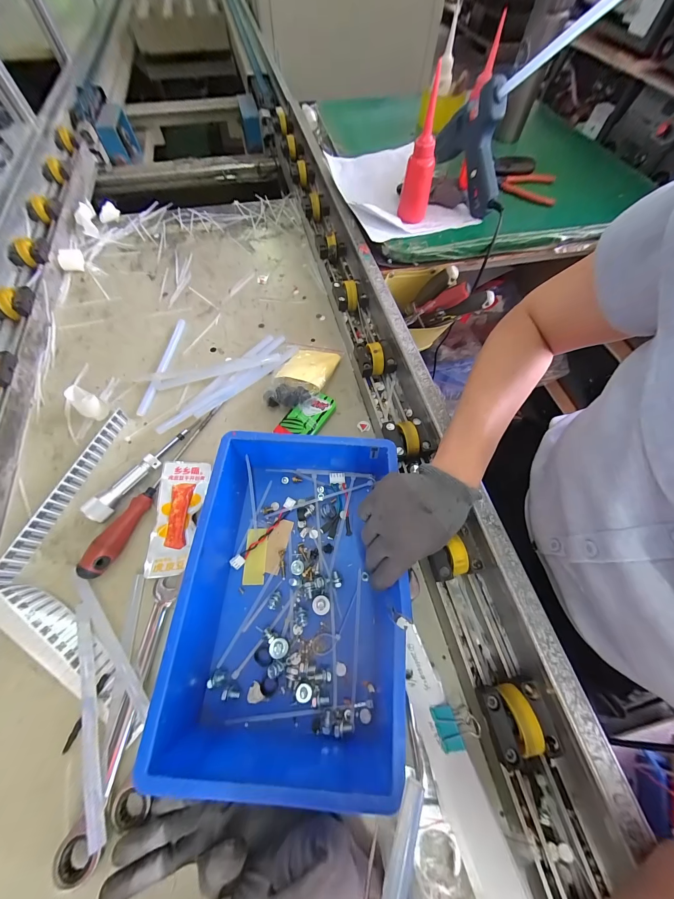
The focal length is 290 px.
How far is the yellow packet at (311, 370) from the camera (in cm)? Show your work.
Edge pixels: (274, 379), (340, 356)
Real size parallel to the image plane ≈ 11.2 cm
Size in pixels = √((340 − 274)² + (379 − 356)²) = 70 px
Depth = focal length × real size ÷ size in pixels = 290 × 11.2 ÷ 70 = 46.4 cm
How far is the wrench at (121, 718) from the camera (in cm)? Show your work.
Edge pixels: (173, 576), (81, 884)
Real size parallel to the image plane ≈ 31.3 cm
Size in pixels = √((173 − 81)² + (884 − 576)²) = 321 px
Depth = focal length × real size ÷ size in pixels = 290 × 31.3 ÷ 321 = 28.3 cm
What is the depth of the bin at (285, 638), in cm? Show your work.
Edge pixels: (271, 433), (271, 804)
Real size parallel to the image plane ≈ 39.1 cm
Size in pixels = 804 − 433 = 371 px
Depth = focal length × real size ÷ size in pixels = 290 × 39.1 ÷ 371 = 30.6 cm
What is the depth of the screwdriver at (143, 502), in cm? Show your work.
Edge pixels: (197, 420), (90, 580)
Real size parallel to the image plane ≈ 25.3 cm
Size in pixels = √((197 − 90)² + (580 − 420)²) = 192 px
Depth = focal length × real size ÷ size in pixels = 290 × 25.3 ÷ 192 = 38.2 cm
